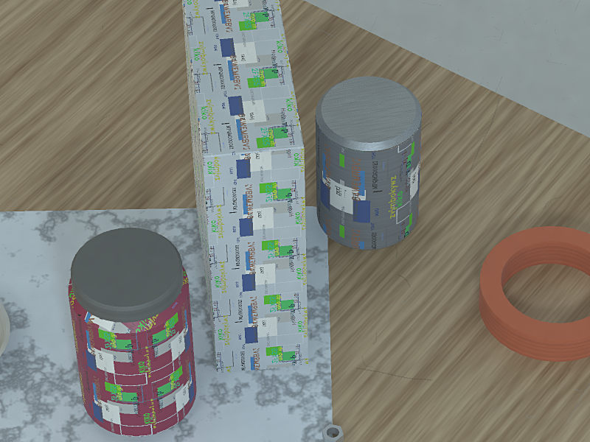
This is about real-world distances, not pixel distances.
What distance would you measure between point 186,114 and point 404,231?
21.1 centimetres

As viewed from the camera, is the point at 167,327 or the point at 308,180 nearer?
the point at 167,327

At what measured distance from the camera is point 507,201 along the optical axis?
170.6 centimetres

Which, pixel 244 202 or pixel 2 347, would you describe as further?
pixel 2 347

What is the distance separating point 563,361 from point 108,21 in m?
0.484

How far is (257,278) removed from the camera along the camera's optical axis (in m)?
1.530

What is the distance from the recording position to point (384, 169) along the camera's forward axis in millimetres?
1609

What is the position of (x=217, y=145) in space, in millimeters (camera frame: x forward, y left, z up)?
(1447, 48, 47)

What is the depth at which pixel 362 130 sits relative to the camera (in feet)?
5.255

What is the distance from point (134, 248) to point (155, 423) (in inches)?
5.03

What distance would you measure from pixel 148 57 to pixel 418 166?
0.281m

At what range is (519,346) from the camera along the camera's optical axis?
1.602m

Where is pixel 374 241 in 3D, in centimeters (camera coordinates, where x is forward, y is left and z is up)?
(166.2, -5.7, -1.4)

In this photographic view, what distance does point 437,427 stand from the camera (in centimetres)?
156.6

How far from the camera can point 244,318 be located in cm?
155.8

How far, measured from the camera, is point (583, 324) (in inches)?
62.74

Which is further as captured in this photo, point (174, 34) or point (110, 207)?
point (174, 34)
